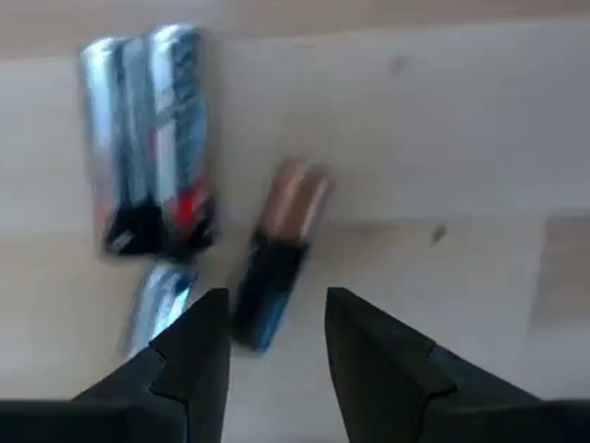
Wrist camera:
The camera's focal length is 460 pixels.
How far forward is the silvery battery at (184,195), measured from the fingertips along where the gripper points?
1.0 cm.
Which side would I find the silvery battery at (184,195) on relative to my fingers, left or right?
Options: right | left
left
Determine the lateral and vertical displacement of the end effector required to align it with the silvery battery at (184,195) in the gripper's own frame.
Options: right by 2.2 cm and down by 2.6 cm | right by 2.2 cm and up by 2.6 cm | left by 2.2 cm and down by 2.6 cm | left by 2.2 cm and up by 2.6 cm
left by 2.2 cm and up by 2.6 cm
